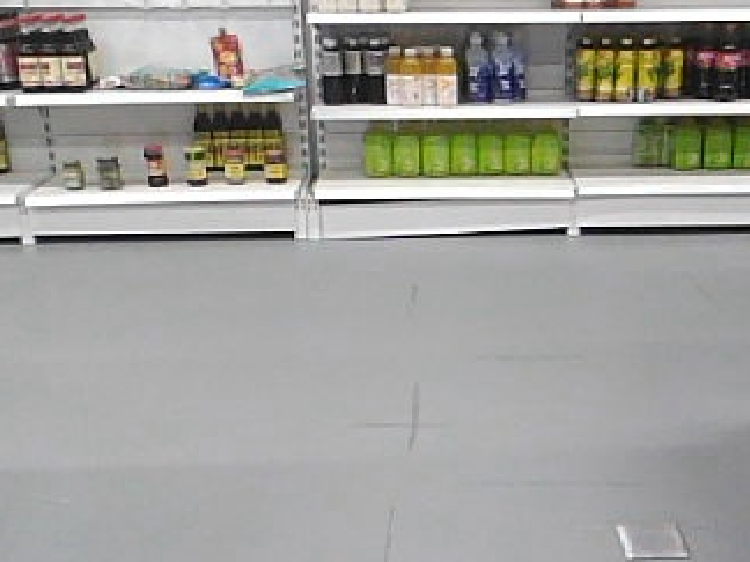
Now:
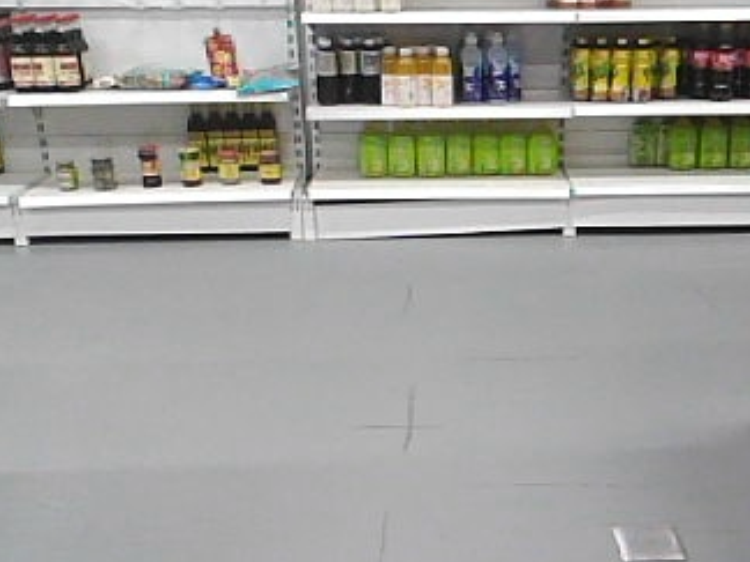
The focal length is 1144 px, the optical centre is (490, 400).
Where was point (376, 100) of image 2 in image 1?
[381, 100]
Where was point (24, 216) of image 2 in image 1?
[30, 215]
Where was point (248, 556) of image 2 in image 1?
[254, 553]
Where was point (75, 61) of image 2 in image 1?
[81, 61]
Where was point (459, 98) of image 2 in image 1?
[464, 98]
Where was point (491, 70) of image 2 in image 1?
[496, 70]
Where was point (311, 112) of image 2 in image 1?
[316, 111]
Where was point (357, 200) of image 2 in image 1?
[362, 199]
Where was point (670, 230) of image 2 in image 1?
[674, 230]
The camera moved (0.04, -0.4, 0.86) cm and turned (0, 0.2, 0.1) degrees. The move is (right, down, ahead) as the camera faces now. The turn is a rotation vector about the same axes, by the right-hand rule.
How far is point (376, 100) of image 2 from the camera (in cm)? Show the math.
Same point in image 1: (381, 100)
Lens distortion: small
Without the rotation = (381, 100) rotated by (0, -0.2, -0.1) degrees = (376, 100)
Disparity in x = 376 - 376 = 0 px, too small to triangulate
Estimated depth ~ 390.8 cm
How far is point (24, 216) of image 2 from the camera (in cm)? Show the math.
Same point in image 1: (30, 215)
Lens distortion: small
Without the rotation = (30, 215) rotated by (0, -0.2, -0.1) degrees = (25, 216)
Disparity in x = 25 - 24 = 1 px, too small to triangulate
Estimated depth ~ 382.0 cm
